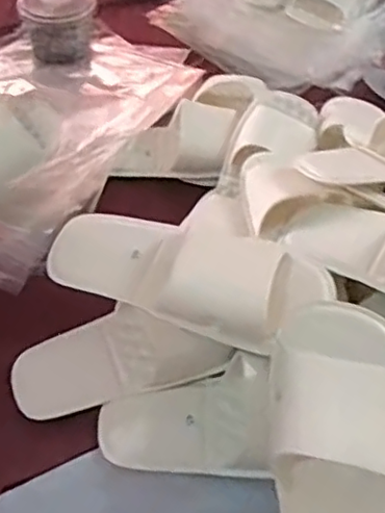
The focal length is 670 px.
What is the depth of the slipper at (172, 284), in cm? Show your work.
Edges: (65, 224), (296, 308)
True size across the view ~ 23.4 cm
Apparent size = sqrt((296 - 65)**2 + (308 - 224)**2) = 246 px
Distance = focal length * true size / apparent size = 670 * 23.4 / 246 = 63.7 cm
